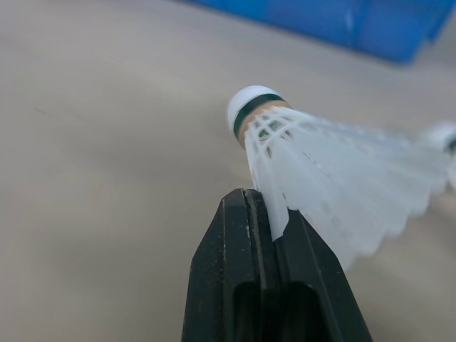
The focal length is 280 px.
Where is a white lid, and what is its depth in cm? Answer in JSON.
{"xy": [252, 92], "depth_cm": 12.0}
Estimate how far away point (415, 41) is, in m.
0.20
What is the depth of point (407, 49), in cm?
20.8
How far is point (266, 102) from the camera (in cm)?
11.5
